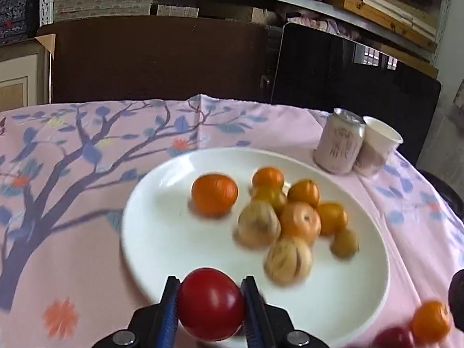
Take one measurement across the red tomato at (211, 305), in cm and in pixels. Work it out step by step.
Real size ≈ 3.2 cm
Opposite edges: (211, 267), (211, 342)
Size in pixels = 342 − 267 = 75 px
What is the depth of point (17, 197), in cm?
27.5
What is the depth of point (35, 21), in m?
0.762
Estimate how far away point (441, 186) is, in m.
1.116
